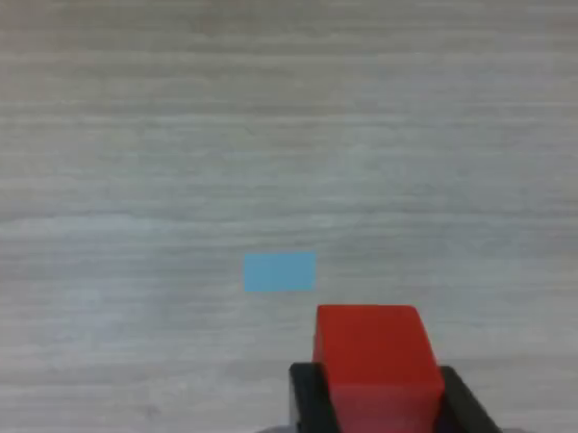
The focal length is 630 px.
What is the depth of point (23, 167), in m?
0.215
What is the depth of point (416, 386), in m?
0.134
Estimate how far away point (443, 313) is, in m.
0.257
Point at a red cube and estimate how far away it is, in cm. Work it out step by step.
Pixel: (373, 349)
Endpoints: (324, 368), (438, 368)
Size in pixels = 438 - 324 = 114 px
True size ≈ 2.5 cm
Distance from the camera = focal length × true size / size in pixels = 630 × 2.5 / 114 = 13.8 cm
